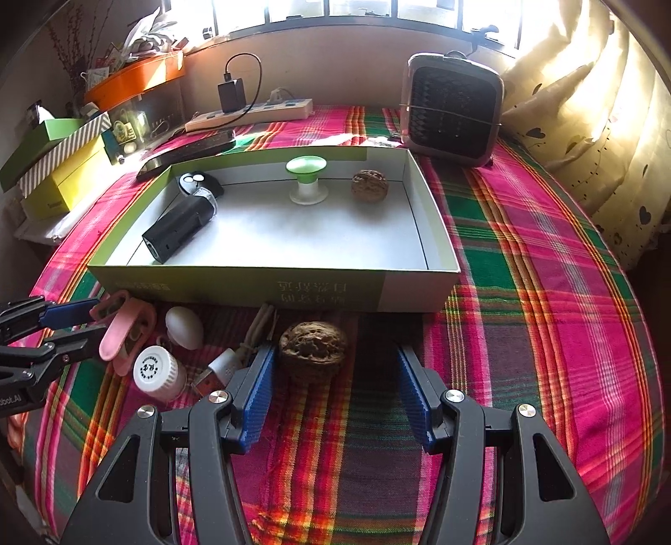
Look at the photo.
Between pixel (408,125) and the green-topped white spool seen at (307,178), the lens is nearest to the green-topped white spool seen at (307,178).
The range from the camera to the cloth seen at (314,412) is 11.0 centimetres.
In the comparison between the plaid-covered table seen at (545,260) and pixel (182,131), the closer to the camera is the plaid-covered table seen at (545,260).
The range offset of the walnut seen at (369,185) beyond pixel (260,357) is 8.7 centimetres.
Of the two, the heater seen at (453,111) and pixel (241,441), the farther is the heater seen at (453,111).
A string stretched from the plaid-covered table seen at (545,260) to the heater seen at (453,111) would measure 18.2 centimetres.
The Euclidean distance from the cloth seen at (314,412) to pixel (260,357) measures 3.8 centimetres.
